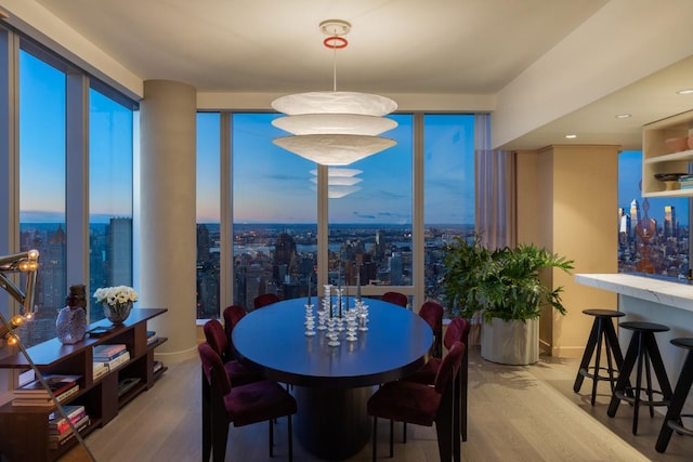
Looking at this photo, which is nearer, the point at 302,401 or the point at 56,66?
the point at 302,401

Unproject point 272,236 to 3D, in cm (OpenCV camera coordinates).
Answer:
(-94, 7, 570)

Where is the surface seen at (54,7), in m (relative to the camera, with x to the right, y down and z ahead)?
(-2.07, -1.59, 3.20)

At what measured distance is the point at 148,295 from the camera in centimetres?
490

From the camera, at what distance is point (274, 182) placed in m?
5.68

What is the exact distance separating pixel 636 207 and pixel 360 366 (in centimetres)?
490

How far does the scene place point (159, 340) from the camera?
4.37m

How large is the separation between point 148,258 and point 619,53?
462 cm

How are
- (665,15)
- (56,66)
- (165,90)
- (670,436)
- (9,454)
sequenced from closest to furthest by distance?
(9,454) < (665,15) < (670,436) < (56,66) < (165,90)

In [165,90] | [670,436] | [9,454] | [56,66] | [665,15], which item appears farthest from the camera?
[165,90]

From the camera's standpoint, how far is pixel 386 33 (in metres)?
3.58

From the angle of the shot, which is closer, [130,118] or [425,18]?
[425,18]

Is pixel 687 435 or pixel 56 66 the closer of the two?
pixel 687 435

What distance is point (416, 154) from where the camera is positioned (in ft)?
18.7

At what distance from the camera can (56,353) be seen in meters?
3.00

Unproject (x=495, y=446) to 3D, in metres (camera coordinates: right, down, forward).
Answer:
(1.03, 1.50, 3.12)

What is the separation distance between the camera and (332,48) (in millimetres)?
3855

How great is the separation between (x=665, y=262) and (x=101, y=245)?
257 inches

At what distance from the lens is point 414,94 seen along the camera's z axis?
5438 mm

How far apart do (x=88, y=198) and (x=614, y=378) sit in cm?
506

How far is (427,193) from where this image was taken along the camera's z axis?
5.72 metres

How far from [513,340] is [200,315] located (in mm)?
3707

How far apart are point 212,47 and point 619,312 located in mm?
4291
